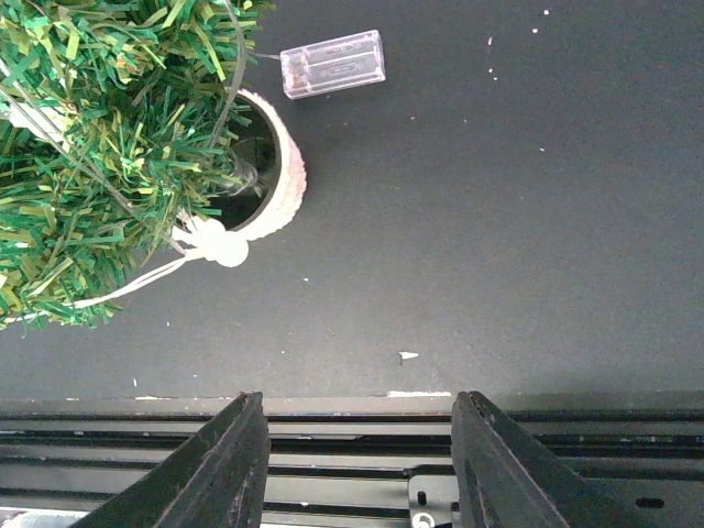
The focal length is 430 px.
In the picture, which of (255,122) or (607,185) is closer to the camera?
(607,185)

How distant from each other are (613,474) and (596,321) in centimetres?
10.2

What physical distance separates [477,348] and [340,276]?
11.3cm

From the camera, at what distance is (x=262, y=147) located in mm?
342

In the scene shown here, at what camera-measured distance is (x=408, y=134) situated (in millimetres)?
317

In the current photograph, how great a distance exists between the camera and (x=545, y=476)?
58 mm

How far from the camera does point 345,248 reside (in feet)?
1.079

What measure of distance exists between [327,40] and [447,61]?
94 mm

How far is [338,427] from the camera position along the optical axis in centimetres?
33.8

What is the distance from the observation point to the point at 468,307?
30.8cm

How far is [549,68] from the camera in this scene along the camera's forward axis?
294mm

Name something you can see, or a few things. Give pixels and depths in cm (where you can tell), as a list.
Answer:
- white ball (228, 250): 18.6 cm
- clear battery box (332, 62)
- metal rail (352, 435): 34.0 cm

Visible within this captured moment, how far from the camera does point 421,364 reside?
316mm

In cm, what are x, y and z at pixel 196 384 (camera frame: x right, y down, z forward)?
(-12.7, 10.0, 36.0)

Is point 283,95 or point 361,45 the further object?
point 283,95

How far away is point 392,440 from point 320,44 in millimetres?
304

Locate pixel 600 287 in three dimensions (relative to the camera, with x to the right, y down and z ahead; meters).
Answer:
(0.170, 0.015, 0.288)

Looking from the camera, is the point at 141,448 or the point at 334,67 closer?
the point at 334,67
